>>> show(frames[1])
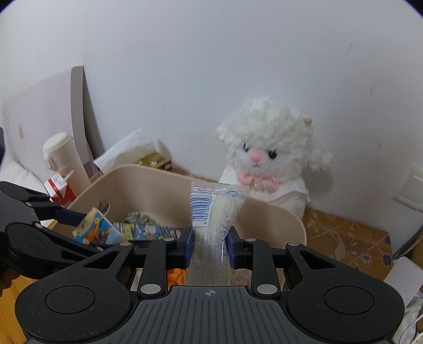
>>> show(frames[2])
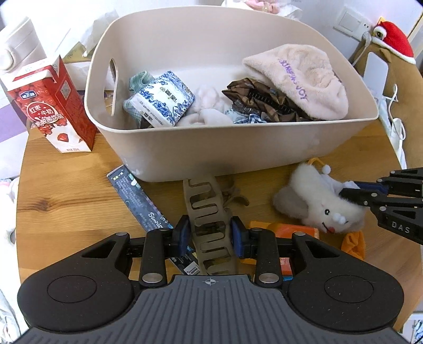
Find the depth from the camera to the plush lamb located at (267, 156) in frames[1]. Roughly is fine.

It's 212 millimetres away.

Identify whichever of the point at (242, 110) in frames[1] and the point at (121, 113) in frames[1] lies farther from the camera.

The point at (121, 113) in frames[1] is further.

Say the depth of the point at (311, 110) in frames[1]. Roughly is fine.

Roughly 252 millimetres from the viewpoint.

